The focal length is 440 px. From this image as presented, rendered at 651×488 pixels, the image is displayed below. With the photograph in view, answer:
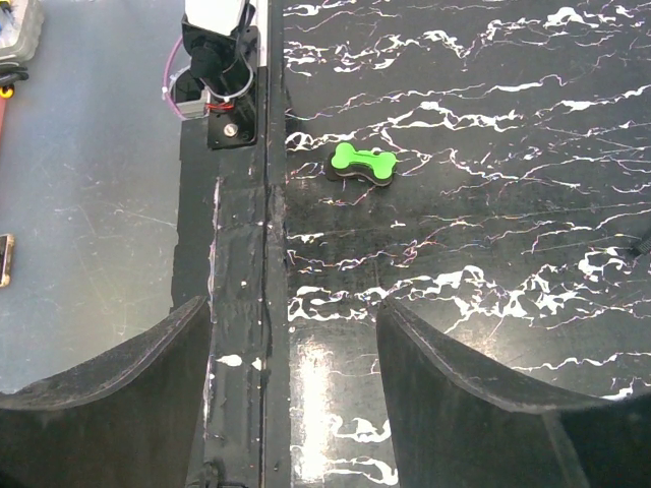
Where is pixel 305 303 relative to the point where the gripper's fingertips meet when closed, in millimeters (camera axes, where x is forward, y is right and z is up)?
(357, -6, -49)

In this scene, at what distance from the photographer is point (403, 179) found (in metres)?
0.53

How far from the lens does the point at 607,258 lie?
0.46 meters

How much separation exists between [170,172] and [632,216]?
0.55 meters

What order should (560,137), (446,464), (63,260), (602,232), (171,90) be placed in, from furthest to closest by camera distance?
1. (171,90)
2. (63,260)
3. (560,137)
4. (602,232)
5. (446,464)

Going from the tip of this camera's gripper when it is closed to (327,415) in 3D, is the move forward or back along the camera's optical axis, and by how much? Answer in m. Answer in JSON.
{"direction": "forward", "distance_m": 0.315}

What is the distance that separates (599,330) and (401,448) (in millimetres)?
413

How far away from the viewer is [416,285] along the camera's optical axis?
48.9 cm

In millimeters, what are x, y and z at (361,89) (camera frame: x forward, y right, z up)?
(581, 46, 201)

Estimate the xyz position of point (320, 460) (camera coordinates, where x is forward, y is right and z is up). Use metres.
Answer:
(0.451, -0.005, -0.223)

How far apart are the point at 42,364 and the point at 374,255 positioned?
44.7cm

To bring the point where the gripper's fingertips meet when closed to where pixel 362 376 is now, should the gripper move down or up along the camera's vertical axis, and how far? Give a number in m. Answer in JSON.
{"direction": "down", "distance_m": 0.122}

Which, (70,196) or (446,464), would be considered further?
(70,196)

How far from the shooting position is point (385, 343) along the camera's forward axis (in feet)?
0.44

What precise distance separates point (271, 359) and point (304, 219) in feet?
0.56

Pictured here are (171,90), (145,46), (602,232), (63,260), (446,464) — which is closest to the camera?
(446,464)

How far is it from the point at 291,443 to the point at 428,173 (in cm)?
34.0

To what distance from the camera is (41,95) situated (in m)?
0.70

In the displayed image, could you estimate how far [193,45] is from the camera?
496mm

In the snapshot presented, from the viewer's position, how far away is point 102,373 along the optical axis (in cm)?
8.0

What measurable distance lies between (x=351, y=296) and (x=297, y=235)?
100 mm

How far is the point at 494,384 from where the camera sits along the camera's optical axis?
7.8 cm

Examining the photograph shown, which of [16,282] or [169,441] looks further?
[16,282]

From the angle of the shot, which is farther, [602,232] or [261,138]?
[261,138]

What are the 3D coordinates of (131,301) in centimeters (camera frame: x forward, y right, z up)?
(54.7, -24.8, -7.4)

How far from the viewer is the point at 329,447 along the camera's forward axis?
45.3 centimetres

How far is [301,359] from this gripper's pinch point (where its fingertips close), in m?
0.35
